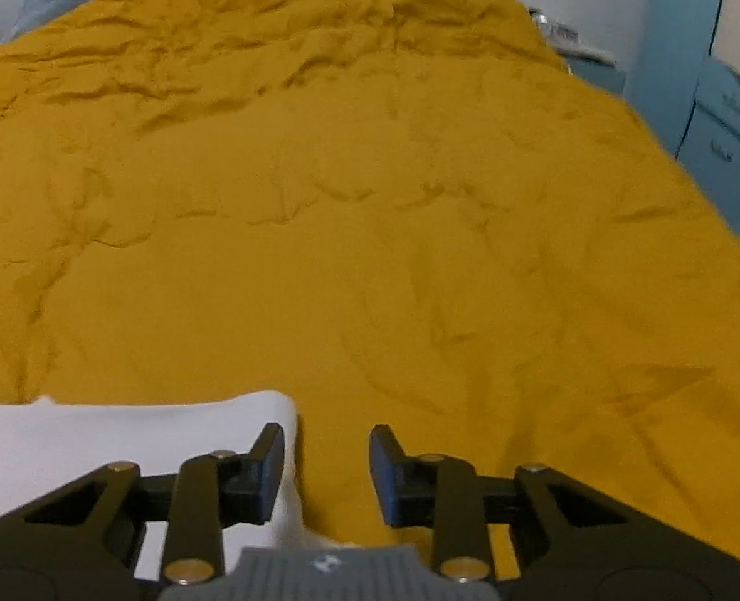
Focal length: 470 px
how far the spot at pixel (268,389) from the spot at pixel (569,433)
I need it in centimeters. ~15.5 cm
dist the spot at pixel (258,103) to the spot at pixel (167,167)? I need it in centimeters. ~17.9 cm
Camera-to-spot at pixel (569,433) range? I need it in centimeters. ~21.4 cm
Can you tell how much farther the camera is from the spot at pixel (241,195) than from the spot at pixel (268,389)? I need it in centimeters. ~13.8 cm
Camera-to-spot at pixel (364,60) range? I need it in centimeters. ~68.1 cm
